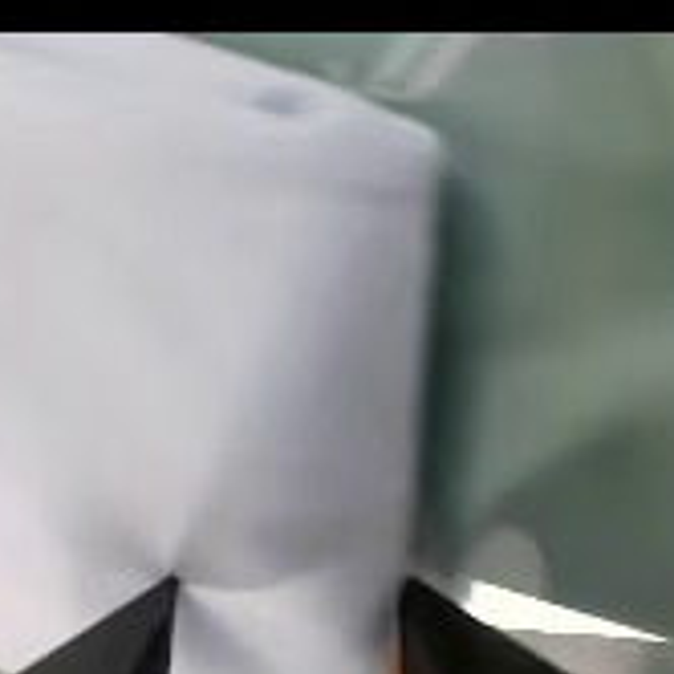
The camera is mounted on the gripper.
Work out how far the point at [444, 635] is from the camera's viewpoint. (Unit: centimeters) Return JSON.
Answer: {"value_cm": 16.1}
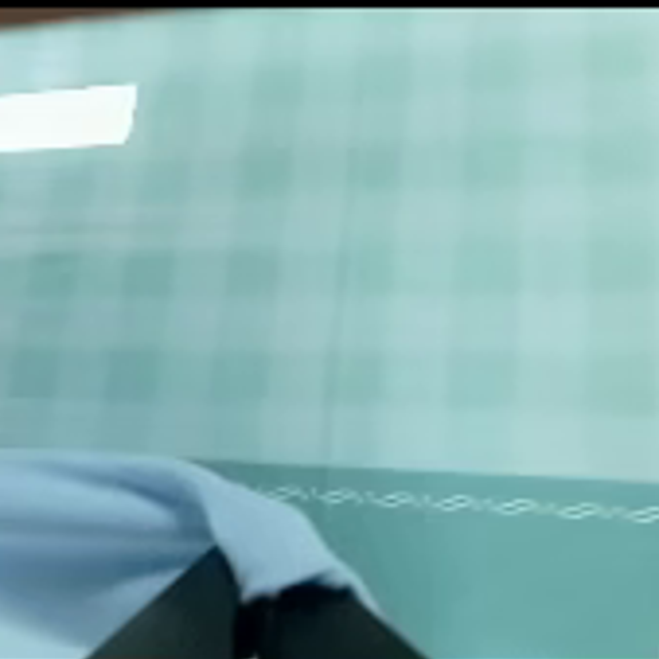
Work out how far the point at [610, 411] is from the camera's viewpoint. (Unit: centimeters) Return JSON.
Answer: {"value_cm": 54.5}
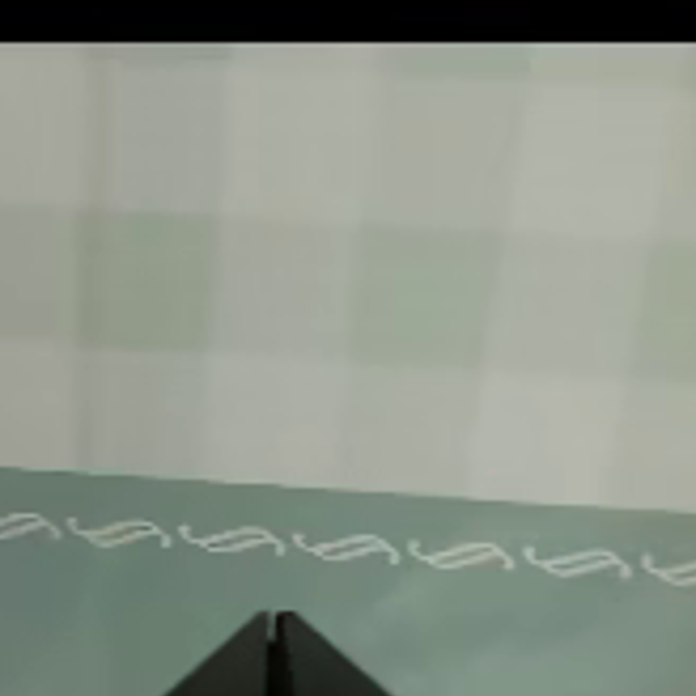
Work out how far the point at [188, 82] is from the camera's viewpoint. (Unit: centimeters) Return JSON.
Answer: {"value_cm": 29.0}
